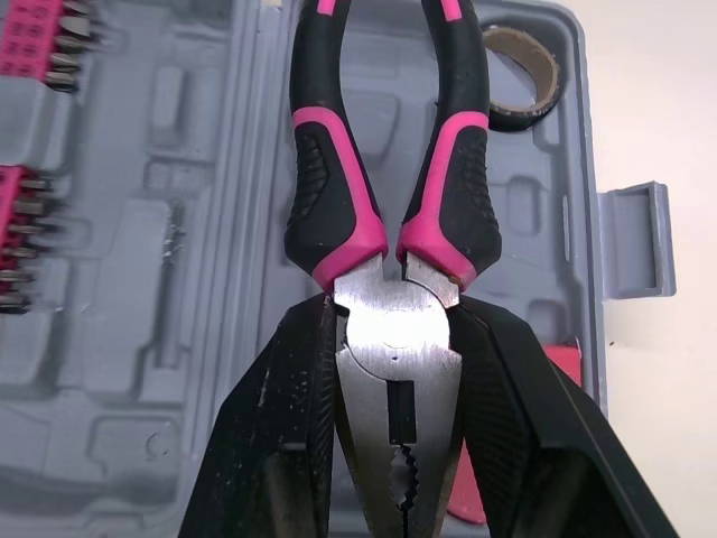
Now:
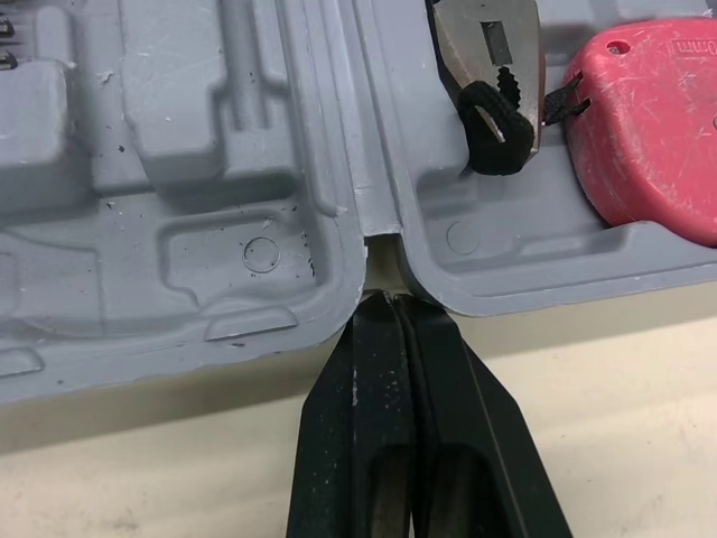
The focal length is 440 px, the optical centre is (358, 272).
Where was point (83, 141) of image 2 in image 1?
[54, 361]
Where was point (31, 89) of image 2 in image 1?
[27, 331]
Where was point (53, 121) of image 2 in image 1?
[35, 355]
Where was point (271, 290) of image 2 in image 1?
[155, 475]
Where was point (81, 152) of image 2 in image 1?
[51, 370]
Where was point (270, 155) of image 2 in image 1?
[171, 391]
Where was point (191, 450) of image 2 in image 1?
out of view
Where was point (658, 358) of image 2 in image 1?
out of view
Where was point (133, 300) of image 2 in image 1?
[65, 464]
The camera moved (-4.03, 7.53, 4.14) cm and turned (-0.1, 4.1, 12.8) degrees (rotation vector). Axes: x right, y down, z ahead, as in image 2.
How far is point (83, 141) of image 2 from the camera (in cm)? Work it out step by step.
Match in image 1: (54, 361)
Lens distortion: small
With the camera's turn undone = (54, 361) rotated by (0.1, -4.1, -12.8) degrees = (35, 437)
Parallax in y = 437 - 141 = 296 px
Pixels from centre = 437 - 272 = 165 px
Depth = (focal length * move down - pixels from centre * move ahead) / parallax = (440 * 7.53 - 165 * 4.14) / 296 = (3313.2 - 683.1) / 296 = 2630.1 / 296 = 8.9 cm
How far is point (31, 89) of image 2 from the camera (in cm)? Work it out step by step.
Match in image 1: (27, 331)
Lens distortion: small
With the camera's turn undone = (27, 331) rotated by (0.1, -4.1, -12.8) degrees = (-2, 413)
Parallax in y = 413 - 89 = 324 px
Pixels from centre = 413 - 272 = 141 px
Depth = (focal length * move down - pixels from centre * move ahead) / parallax = (440 * 7.53 - 141 * 4.14) / 324 = (3313.2 - 583.74) / 324 = 2729.46 / 324 = 8.4 cm
